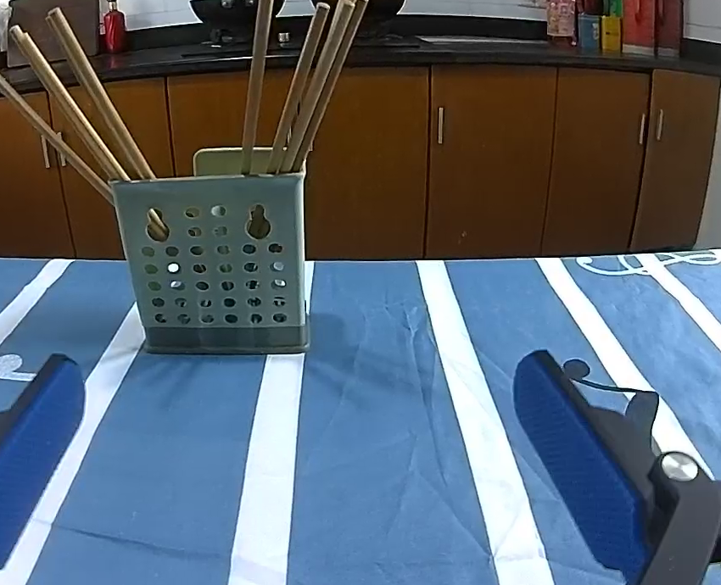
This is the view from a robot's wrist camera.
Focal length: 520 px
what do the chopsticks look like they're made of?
wood or bamboo
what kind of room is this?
a kitchen
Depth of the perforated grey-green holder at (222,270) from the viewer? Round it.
36 cm.
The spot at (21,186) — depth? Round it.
140 cm.
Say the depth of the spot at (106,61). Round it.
147 cm.
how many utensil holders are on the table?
there is one utensil holder.
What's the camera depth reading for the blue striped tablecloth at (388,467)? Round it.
30 cm.
